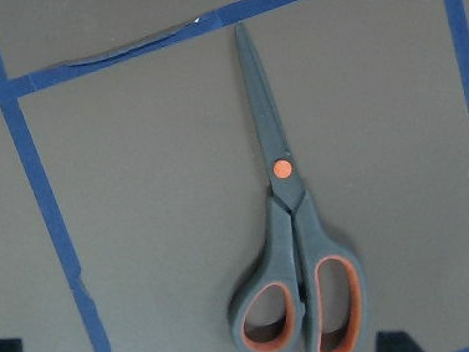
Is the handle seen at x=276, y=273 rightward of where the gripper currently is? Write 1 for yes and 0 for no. 1
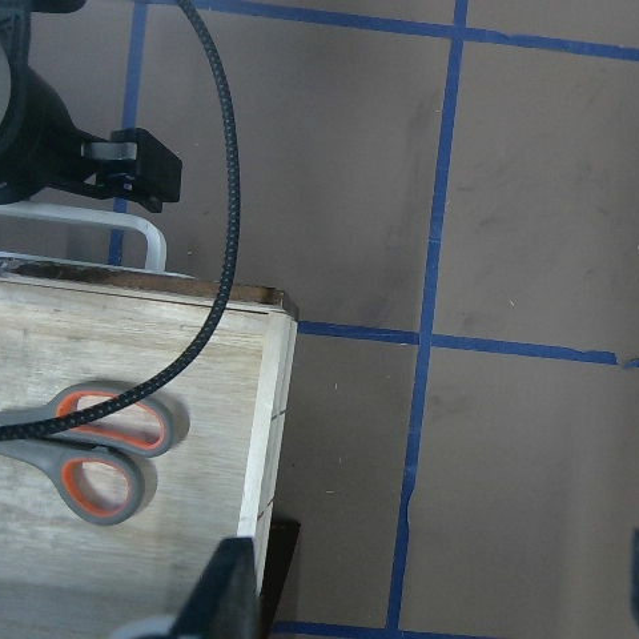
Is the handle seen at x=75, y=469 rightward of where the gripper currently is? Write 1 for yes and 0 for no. 0
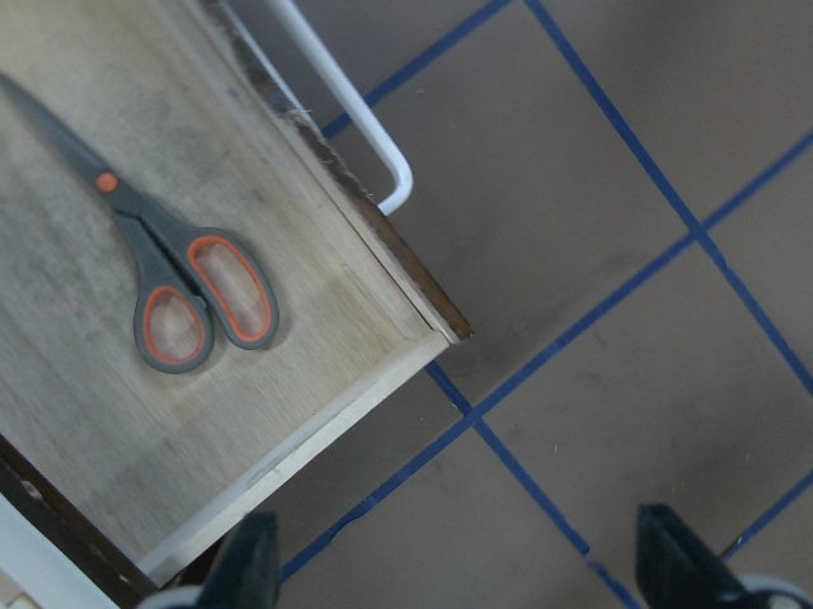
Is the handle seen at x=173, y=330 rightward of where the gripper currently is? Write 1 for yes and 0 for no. 0
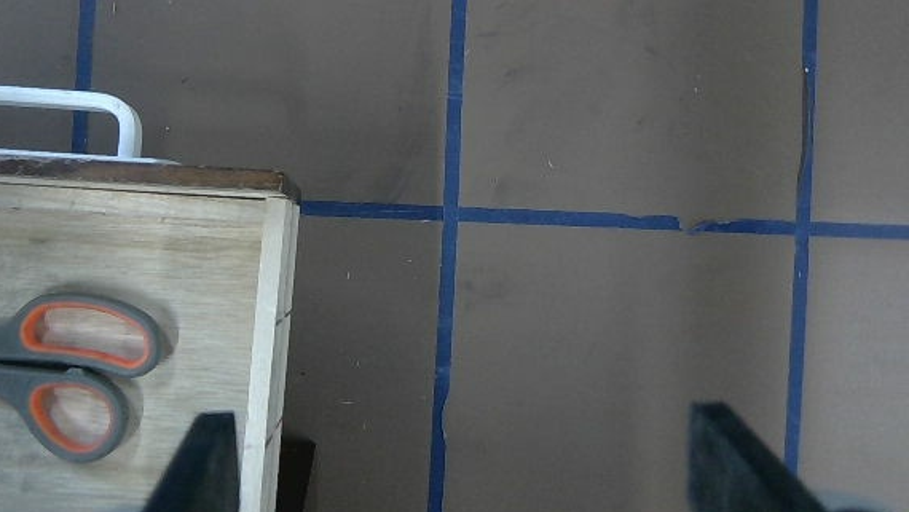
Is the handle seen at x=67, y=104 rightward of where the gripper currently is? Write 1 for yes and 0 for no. 0
